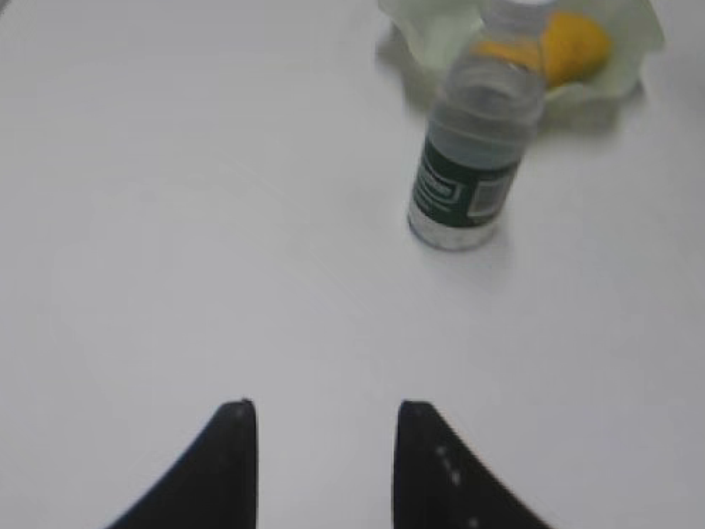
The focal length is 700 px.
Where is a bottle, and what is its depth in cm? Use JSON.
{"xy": [488, 107], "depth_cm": 35.5}
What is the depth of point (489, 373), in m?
0.395
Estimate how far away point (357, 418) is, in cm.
37.4
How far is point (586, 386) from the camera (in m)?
0.393
